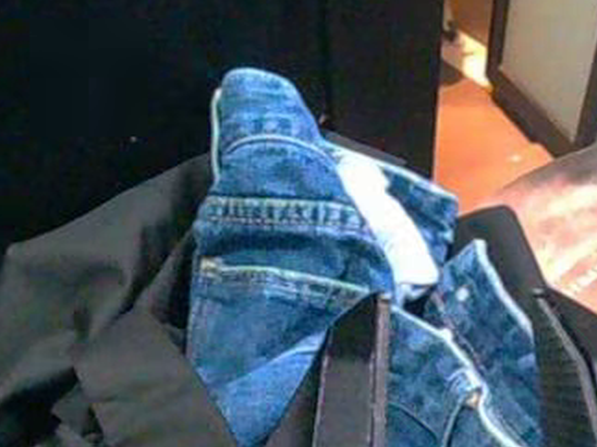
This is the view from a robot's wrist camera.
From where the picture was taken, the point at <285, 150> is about 34 centimetres away.
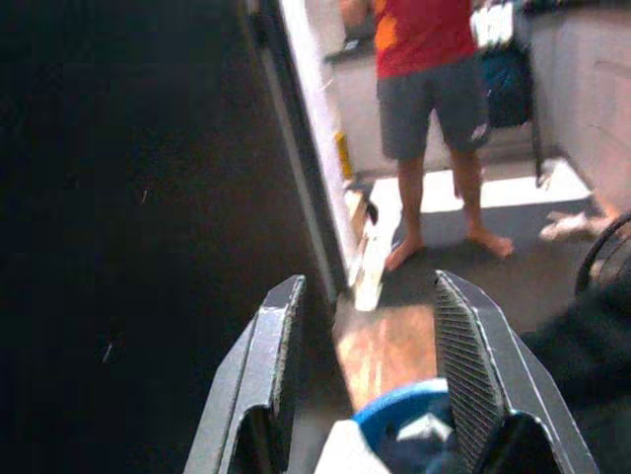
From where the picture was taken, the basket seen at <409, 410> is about 52 centimetres away.
